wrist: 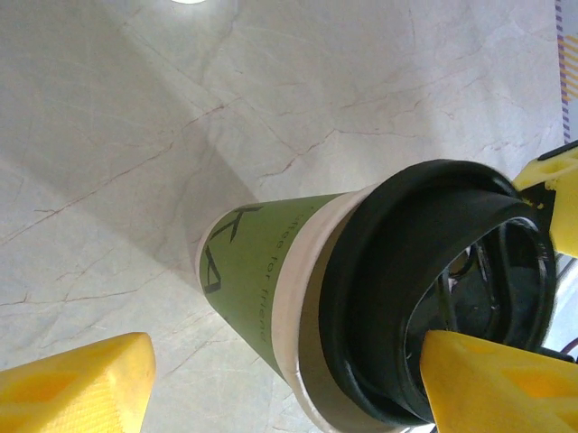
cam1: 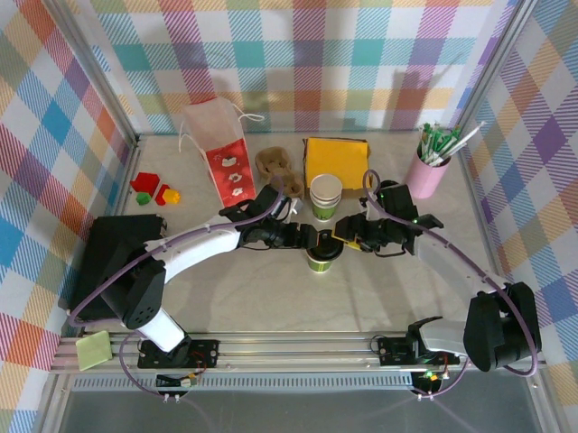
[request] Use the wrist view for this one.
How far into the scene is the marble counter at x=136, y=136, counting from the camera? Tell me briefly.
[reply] 16.9 centimetres, roughly.
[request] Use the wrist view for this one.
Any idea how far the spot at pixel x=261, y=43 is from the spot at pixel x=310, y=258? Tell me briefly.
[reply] 15.7 centimetres
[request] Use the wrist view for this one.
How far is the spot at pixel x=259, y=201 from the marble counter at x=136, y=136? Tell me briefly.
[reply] About 7.6 centimetres.
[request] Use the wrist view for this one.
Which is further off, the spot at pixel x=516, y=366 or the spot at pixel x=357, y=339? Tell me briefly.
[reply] I'd go with the spot at pixel x=357, y=339.
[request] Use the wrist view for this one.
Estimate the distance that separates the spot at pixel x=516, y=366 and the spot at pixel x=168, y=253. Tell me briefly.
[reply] That's roughly 15.5 centimetres.
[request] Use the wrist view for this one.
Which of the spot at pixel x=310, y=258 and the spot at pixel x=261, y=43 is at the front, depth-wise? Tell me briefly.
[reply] The spot at pixel x=310, y=258 is closer.
